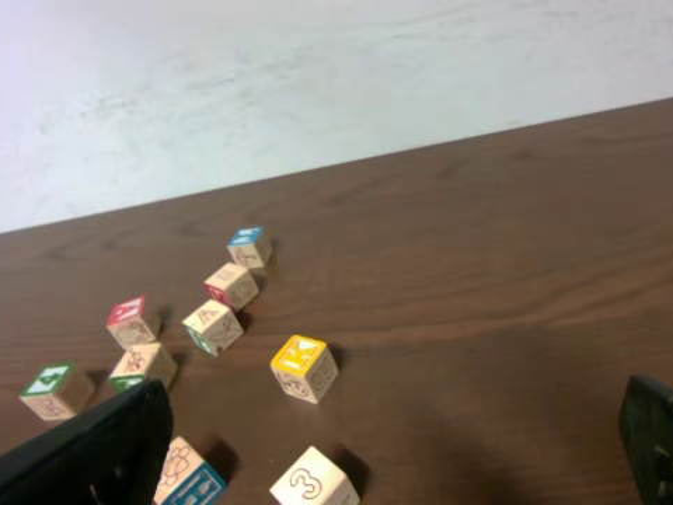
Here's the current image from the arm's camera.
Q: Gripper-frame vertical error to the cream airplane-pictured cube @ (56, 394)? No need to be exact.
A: down by 16 cm
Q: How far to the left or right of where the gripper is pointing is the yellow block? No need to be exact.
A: left by 6 cm
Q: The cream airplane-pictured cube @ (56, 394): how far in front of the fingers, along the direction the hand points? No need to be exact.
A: ~19 cm
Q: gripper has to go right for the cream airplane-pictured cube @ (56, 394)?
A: no
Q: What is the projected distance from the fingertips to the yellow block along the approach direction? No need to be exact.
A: ~18 cm
